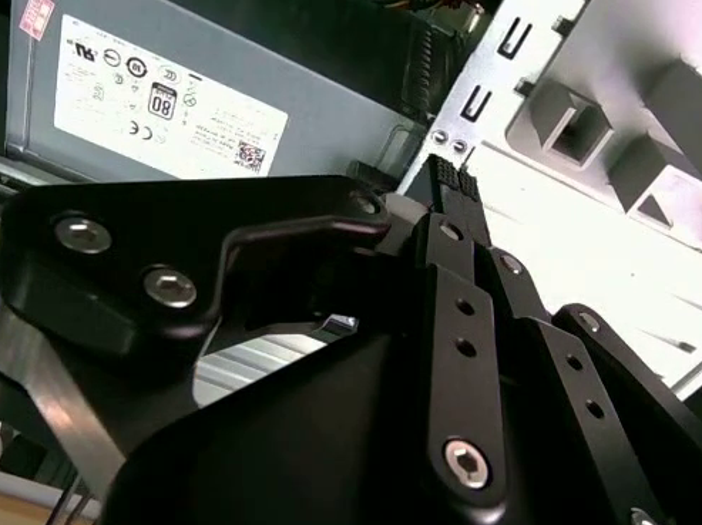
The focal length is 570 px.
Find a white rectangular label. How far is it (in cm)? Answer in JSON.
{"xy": [126, 100], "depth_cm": 19.8}
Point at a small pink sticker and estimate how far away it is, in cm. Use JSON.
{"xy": [40, 7], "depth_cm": 18.0}
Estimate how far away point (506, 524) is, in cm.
7.4
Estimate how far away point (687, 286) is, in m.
0.432
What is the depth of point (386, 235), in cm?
12.0
